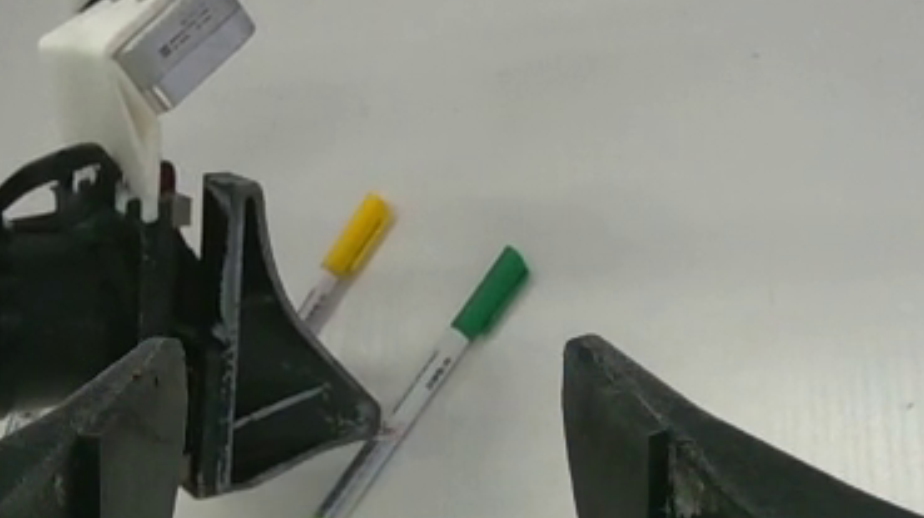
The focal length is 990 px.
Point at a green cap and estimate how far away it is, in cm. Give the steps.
Location: (504, 276)
Endpoints: (464, 336), (520, 256)
Apparent size = √((520 - 464)² + (336 - 256)²) = 98 px
Real size ≈ 4.0 cm
Distance = focal length × real size / apparent size = 990 × 4.0 / 98 = 40.4 cm
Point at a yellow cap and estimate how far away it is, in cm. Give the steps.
Location: (359, 238)
Endpoints: (336, 274), (384, 200)
Apparent size = √((384 - 336)² + (274 - 200)²) = 88 px
Real size ≈ 3.9 cm
Distance = focal length × real size / apparent size = 990 × 3.9 / 88 = 43.9 cm
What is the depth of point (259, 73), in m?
0.516
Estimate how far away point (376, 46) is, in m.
0.497
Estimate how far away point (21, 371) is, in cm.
27.8
